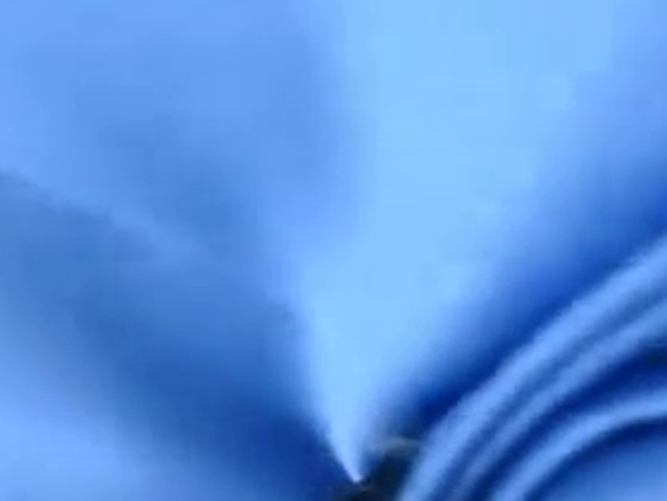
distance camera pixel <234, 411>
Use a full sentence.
Looking through the camera, pixel <234, 411> is about 14.1 centimeters away.
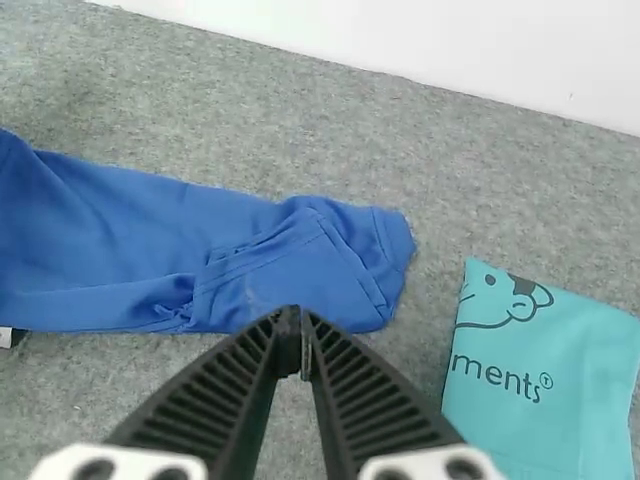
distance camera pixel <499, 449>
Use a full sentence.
Looking through the camera, pixel <499, 449> is about 28.5 centimeters away.
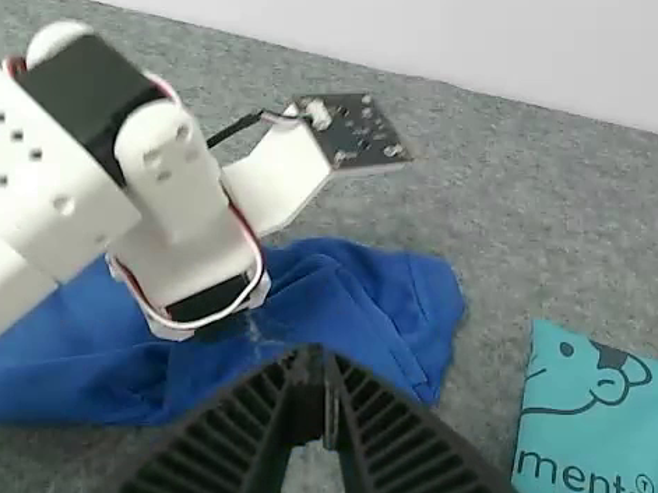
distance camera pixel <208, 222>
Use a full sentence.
Looking through the camera, pixel <208, 222> is about 22.1 centimeters away.
